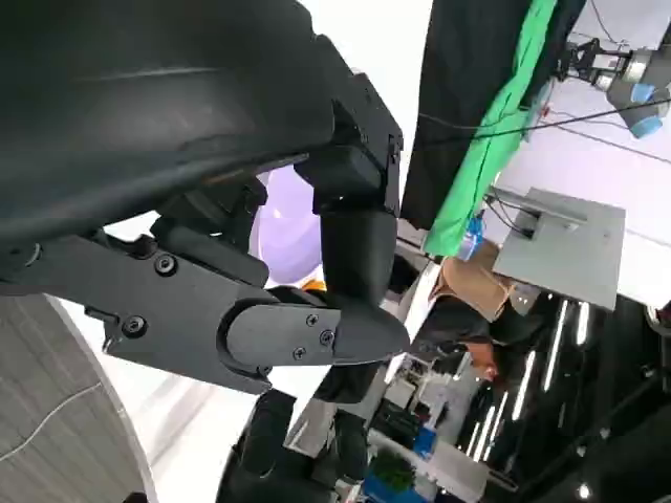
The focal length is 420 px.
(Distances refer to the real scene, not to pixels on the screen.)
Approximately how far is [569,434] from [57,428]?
4.48 metres

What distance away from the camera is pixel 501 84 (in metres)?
0.75

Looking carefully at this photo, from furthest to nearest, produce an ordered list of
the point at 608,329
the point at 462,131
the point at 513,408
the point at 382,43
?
the point at 513,408 → the point at 608,329 → the point at 462,131 → the point at 382,43

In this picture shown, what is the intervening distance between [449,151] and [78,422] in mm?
1249

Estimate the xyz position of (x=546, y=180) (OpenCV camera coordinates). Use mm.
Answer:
(1052, -372, 2100)

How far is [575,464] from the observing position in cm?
376.9

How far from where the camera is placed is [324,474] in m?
0.28

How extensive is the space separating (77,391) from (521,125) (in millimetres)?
1473

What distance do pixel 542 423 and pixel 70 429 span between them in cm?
479.4

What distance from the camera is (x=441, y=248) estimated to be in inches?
39.89

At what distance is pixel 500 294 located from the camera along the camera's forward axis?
1320 mm

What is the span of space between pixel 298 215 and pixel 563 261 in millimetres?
1161

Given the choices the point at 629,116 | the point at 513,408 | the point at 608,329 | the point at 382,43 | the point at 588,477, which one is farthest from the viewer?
the point at 513,408

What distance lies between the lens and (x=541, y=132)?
1991mm

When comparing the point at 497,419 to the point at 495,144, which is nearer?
the point at 495,144

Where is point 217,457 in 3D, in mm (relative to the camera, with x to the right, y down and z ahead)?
(-143, 238, 475)

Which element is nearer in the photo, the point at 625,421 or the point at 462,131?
the point at 462,131

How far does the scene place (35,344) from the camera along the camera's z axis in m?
0.96

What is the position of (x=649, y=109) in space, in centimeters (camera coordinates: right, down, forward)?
(87.6, -41.0, 115.8)

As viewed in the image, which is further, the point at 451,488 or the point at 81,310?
the point at 451,488

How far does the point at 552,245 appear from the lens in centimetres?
135.9

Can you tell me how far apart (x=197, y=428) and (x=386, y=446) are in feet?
16.68

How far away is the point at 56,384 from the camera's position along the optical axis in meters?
1.06
